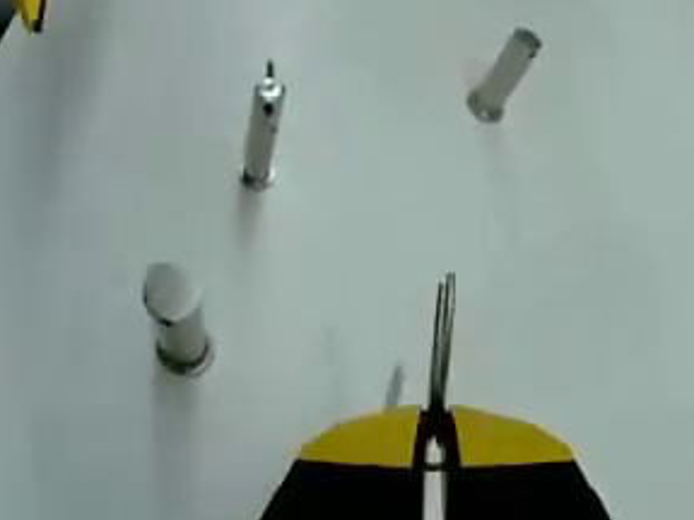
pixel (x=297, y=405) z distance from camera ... 211 millimetres
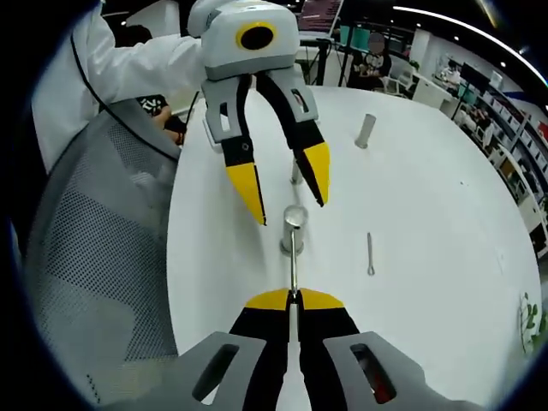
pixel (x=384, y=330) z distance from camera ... 139 millimetres
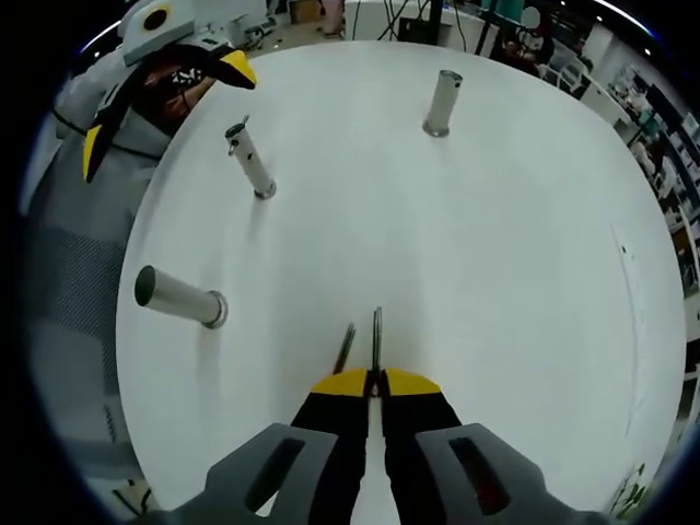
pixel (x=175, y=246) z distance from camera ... 146 millimetres
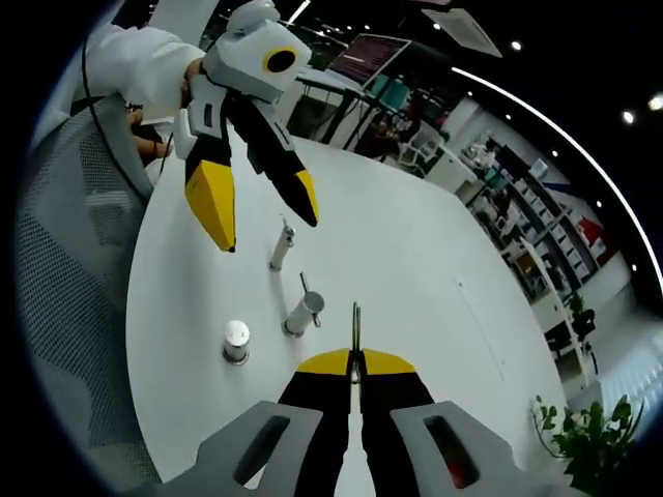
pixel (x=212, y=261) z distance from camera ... 218 millimetres
